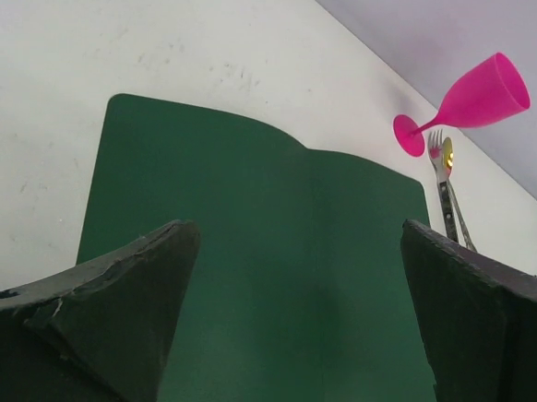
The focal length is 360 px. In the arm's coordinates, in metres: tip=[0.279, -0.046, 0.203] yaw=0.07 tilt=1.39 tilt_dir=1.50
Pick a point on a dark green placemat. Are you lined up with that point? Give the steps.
Dark green placemat: at (298, 313)
Going straight down, the gripper lands at: (157, 291)
Error right in the picture ≈ 0.135 m
Error up in the picture ≈ -0.005 m
Picture right, in the arm's axes = (cos(yaw), sin(yaw)) = (cos(0.07), sin(0.07)) = (0.998, 0.070)
Picture up, in the arm's axes = (-sin(yaw), cos(yaw)) = (-0.070, 0.998)
Move = error right × picture right + error up × picture up = 0.135 × (0.998, 0.070) + (-0.005) × (-0.070, 0.998) = (0.135, 0.004) m
New position = tip + move = (0.279, -0.046) + (0.135, 0.004) = (0.414, -0.042) m
Length of the move = √(0.135² + 0.004²) = 0.135 m
Lined up (within 0.02 m)? 0.135 ≥ 0.02, so no
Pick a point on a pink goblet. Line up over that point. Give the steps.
Pink goblet: at (491, 93)
Going straight down, the gripper lands at: (157, 291)
Error right in the picture ≈ 0.312 m
Error up in the picture ≈ 0.250 m
Picture right, in the arm's axes = (cos(yaw), sin(yaw)) = (cos(0.07), sin(0.07)) = (0.998, 0.070)
Picture up, in the arm's axes = (-sin(yaw), cos(yaw)) = (-0.070, 0.998)
Move = error right × picture right + error up × picture up = 0.312 × (0.998, 0.070) + 0.250 × (-0.070, 0.998) = (0.294, 0.271) m
New position = tip + move = (0.279, -0.046) + (0.294, 0.271) = (0.573, 0.225) m
Length of the move = √(0.294² + 0.271²) = 0.400 m
Lined up before moving (within 0.02 m)? 0.400 ≥ 0.02, so no
